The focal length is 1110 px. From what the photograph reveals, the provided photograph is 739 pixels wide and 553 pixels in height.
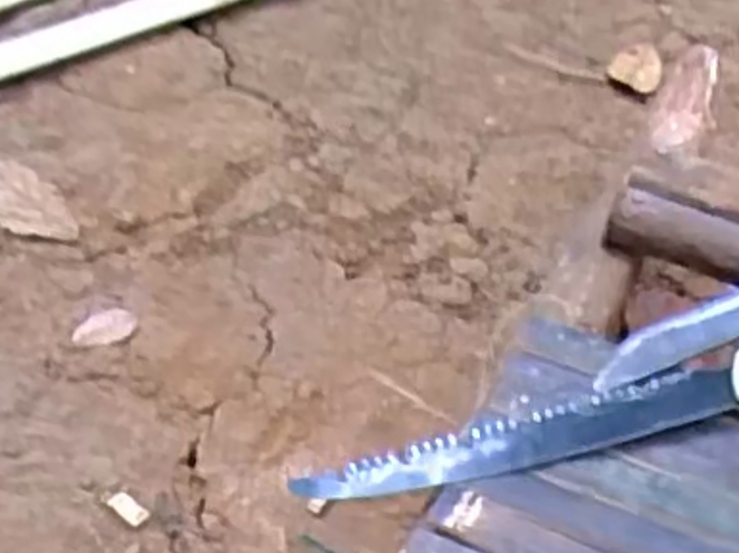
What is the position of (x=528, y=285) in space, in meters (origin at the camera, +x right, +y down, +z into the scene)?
(0.137, 0.008, 0.959)

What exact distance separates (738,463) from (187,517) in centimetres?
36.9

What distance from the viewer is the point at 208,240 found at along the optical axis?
967 millimetres

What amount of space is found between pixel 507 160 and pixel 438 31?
0.749 feet

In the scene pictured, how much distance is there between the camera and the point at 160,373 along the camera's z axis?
2.844 feet

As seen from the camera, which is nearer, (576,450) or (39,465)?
(576,450)

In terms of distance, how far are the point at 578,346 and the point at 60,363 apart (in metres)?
0.39

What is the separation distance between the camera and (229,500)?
2.556 feet

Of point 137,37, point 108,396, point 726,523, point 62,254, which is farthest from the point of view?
point 137,37

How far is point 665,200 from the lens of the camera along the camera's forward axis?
0.82m

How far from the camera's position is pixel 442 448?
0.68 metres

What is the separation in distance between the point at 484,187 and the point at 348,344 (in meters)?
0.25

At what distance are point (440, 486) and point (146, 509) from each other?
21.9cm

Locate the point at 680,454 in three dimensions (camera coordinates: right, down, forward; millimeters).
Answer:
(195, 111, 687)

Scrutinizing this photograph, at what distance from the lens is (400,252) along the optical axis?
97.8cm

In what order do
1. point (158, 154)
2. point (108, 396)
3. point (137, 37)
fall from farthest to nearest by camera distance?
point (137, 37)
point (158, 154)
point (108, 396)

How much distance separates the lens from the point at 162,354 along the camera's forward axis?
878 mm

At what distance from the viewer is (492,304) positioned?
93.2 centimetres

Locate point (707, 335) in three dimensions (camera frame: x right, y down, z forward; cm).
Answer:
(22.5, 3.9, 73.9)

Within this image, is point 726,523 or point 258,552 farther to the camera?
point 258,552

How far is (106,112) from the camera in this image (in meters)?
1.10

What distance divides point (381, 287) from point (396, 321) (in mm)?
38

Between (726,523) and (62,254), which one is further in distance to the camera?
(62,254)
